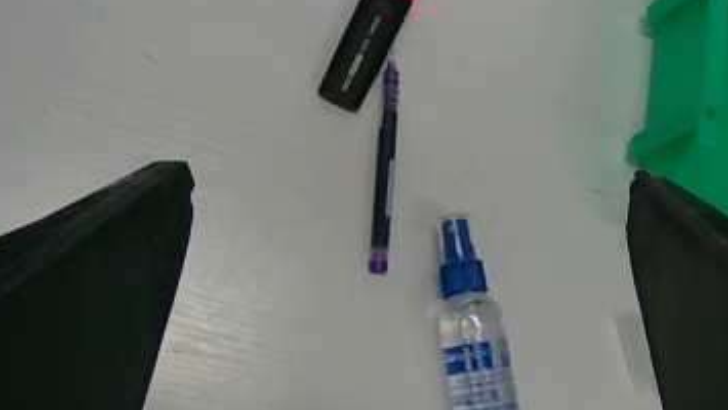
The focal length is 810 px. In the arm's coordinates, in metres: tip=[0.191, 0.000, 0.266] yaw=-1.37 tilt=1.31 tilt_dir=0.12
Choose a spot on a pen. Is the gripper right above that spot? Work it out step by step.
Pen: pixel (384, 175)
Going straight down, the gripper lands at: (252, 343)
Error right in the image: about 0.058 m
Error up in the image: about 0.085 m
Image right, in the arm's axes = (cos(yaw), sin(yaw)) = (cos(-1.37), sin(-1.37)) = (0.199, -0.980)
Image up, in the arm's axes = (-sin(yaw), cos(yaw)) = (0.980, 0.199)
Move = error right * image right + error up * image up = 0.058 * (0.199, -0.980) + 0.085 * (0.980, 0.199) = (0.095, -0.040) m
Target = tip + move = (0.191, 0.000) + (0.095, -0.040) = (0.286, -0.040) m
Distance to move = sqrt(0.095^2 + (-0.040)^2) = 0.103 m
Lined up (within 0.02 m)? 0.103 >= 0.02, so no
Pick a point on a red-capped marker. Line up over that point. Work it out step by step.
Red-capped marker: pixel (357, 62)
Going straight down, the gripper lands at: (252, 343)
Error right in the image: about 0.039 m
Error up in the image: about 0.143 m
Image right, in the arm's axes = (cos(yaw), sin(yaw)) = (cos(-1.37), sin(-1.37)) = (0.199, -0.980)
Image up, in the arm's axes = (-sin(yaw), cos(yaw)) = (0.980, 0.199)
Move = error right * image right + error up * image up = 0.039 * (0.199, -0.980) + 0.143 * (0.980, 0.199) = (0.148, -0.010) m
Target = tip + move = (0.191, 0.000) + (0.148, -0.010) = (0.339, -0.010) m
Distance to move = sqrt(0.148^2 + (-0.010)^2) = 0.148 m
Lined up already (within 0.02 m)? 0.148 >= 0.02, so no
